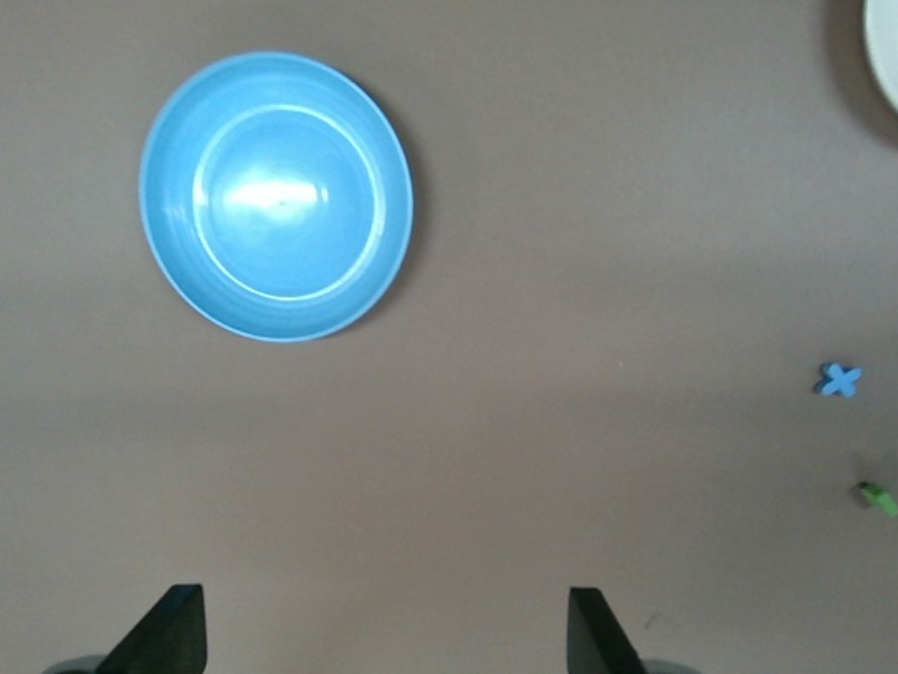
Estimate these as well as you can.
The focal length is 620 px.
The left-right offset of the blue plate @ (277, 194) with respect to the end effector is 10.0 centimetres left.
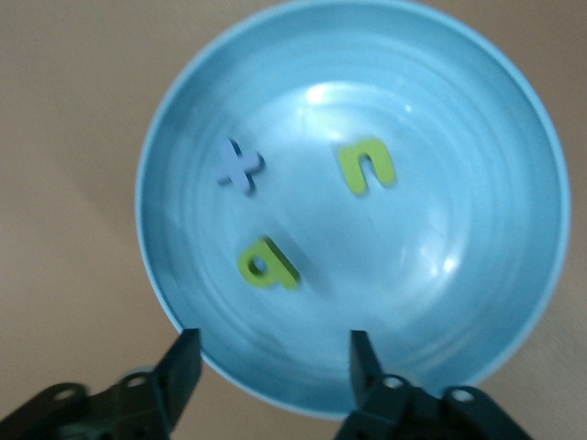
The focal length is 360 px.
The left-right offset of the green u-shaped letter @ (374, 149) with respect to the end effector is 4.8 centimetres right.
